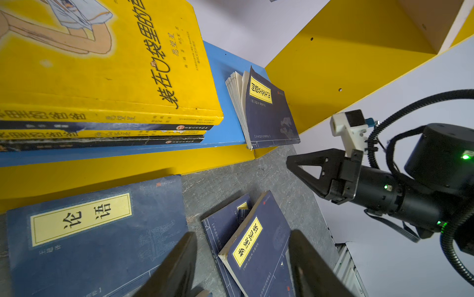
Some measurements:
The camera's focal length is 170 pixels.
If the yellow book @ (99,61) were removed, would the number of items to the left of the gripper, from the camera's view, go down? yes
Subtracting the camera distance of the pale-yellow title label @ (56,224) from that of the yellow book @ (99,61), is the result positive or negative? negative
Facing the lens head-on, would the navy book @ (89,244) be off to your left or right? right
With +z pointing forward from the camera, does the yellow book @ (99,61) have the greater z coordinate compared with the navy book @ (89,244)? no
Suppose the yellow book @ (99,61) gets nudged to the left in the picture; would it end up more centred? no
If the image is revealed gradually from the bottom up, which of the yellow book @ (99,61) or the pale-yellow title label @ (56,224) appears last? the yellow book
